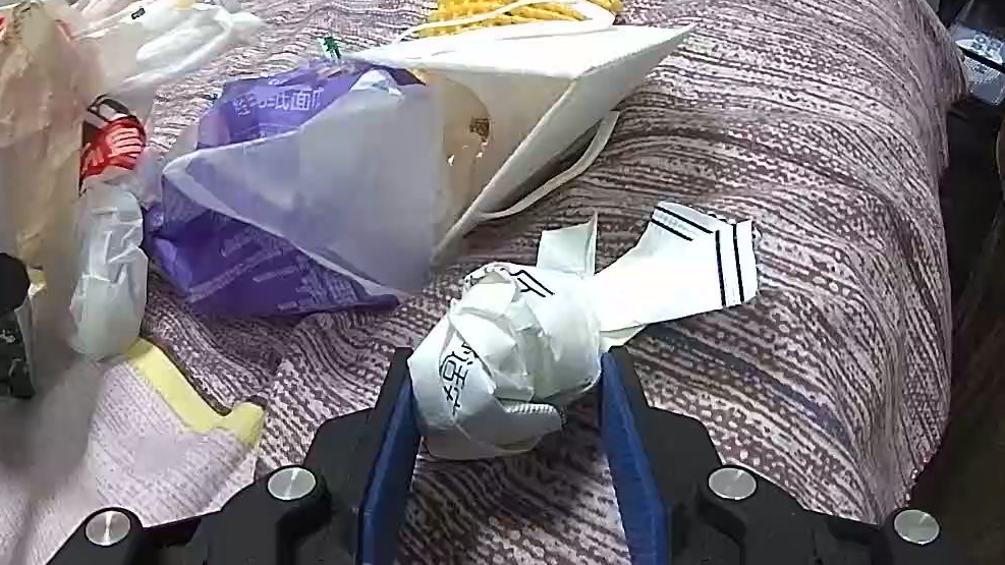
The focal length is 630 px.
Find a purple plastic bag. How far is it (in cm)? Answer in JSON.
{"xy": [344, 195], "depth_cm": 15.6}
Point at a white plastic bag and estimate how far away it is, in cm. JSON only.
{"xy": [112, 265], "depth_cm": 17.4}
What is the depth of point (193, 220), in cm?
17.3
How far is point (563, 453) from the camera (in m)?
0.12
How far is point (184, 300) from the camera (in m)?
0.20
